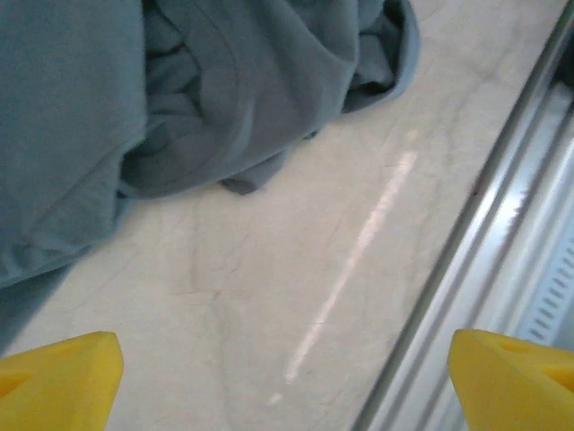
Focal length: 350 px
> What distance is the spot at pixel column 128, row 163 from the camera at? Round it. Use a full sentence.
Relative to the camera, the spot at pixel column 128, row 163 sits at a depth of 10 in.
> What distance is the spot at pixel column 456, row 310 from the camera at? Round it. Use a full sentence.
Relative to the camera, the spot at pixel column 456, row 310 sits at a depth of 12 in.
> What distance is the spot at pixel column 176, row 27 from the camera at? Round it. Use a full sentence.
Relative to the camera, the spot at pixel column 176, row 27 sits at a depth of 10 in.
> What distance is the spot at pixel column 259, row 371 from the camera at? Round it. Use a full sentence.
Relative to the camera, the spot at pixel column 259, row 371 sits at a depth of 11 in.
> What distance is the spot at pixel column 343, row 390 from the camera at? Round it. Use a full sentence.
Relative to the camera, the spot at pixel column 343, row 390 sits at a depth of 11 in.
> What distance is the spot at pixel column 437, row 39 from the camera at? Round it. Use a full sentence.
Relative to the camera, the spot at pixel column 437, row 39 sits at a depth of 13 in.
